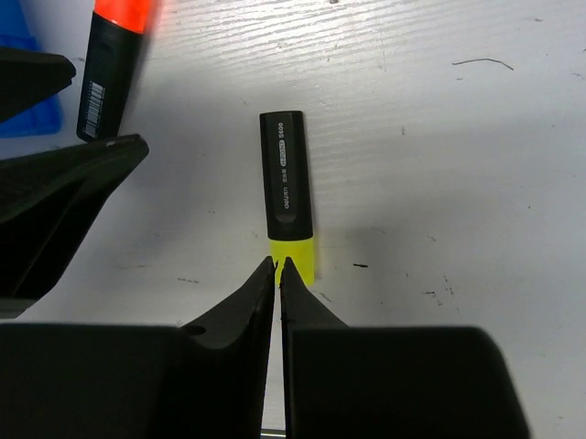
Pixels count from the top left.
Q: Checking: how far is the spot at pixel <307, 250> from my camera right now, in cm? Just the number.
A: 21.6
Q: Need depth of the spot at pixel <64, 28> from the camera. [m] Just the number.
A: 0.206
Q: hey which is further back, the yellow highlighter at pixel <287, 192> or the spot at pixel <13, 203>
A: yellow highlighter at pixel <287, 192>
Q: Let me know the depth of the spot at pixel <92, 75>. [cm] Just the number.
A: 20.0
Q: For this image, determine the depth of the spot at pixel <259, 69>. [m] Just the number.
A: 0.195
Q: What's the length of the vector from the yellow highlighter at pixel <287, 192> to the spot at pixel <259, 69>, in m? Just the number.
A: 0.069
